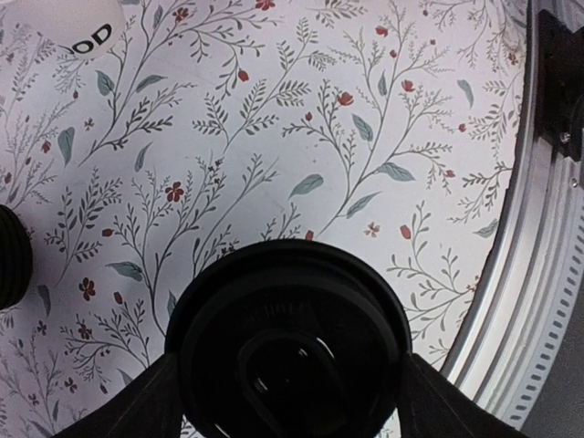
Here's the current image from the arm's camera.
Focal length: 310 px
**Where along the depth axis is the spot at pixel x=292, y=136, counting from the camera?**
I'd say 21.7 centimeters.

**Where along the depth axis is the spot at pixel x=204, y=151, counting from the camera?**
I'd say 21.4 centimeters.

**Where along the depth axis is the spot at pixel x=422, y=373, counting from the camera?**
I'd say 7.5 centimeters.

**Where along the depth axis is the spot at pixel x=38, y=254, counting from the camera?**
I'd say 20.2 centimeters.

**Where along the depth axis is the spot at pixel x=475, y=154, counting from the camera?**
I'd say 22.2 centimeters.

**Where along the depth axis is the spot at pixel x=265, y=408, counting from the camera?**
I'd say 8.6 centimeters.

